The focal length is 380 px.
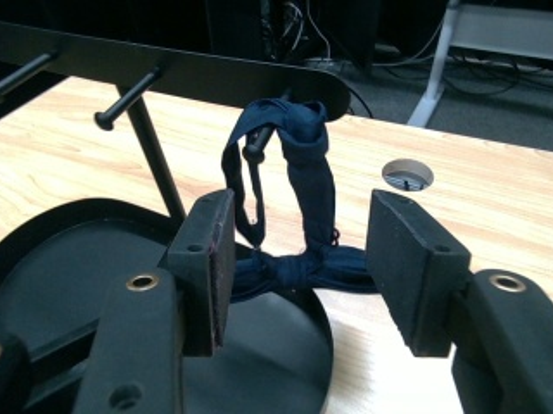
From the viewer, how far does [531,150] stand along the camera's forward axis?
390 millimetres

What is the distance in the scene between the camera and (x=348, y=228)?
336 mm

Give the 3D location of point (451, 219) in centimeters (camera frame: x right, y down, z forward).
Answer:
(15.5, 1.2, 33.4)

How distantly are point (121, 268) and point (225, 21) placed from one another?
1403 mm

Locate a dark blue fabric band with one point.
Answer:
(311,181)

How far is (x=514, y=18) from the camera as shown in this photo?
1293 millimetres

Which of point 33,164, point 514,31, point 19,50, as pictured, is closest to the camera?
point 19,50

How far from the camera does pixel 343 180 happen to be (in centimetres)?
38.1

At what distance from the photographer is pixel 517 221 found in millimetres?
328

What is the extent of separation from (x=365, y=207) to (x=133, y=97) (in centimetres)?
24.4

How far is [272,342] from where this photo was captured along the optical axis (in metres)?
0.27

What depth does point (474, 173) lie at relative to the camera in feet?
1.23

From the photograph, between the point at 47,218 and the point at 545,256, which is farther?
the point at 47,218

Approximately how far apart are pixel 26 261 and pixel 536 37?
161.6 cm

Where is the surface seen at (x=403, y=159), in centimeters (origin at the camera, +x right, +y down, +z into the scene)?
(13.3, -5.0, 39.6)

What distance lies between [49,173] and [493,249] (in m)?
0.46

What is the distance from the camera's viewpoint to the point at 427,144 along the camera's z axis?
41.0cm

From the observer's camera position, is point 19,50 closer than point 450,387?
Yes
